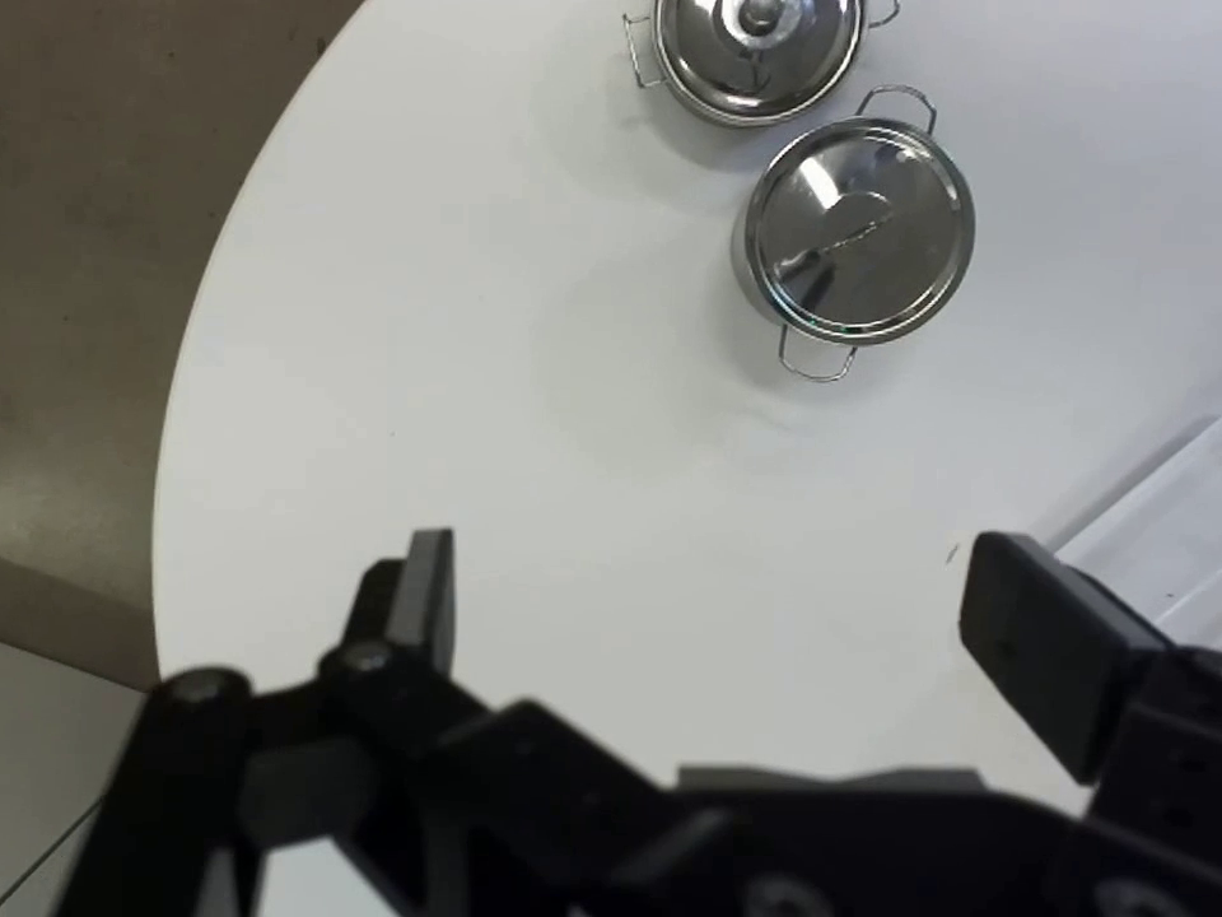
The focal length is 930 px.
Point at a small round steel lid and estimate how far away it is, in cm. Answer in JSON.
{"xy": [861, 218], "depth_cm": 41.2}
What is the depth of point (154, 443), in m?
1.249
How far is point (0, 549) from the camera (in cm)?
127.7
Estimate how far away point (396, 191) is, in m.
0.496
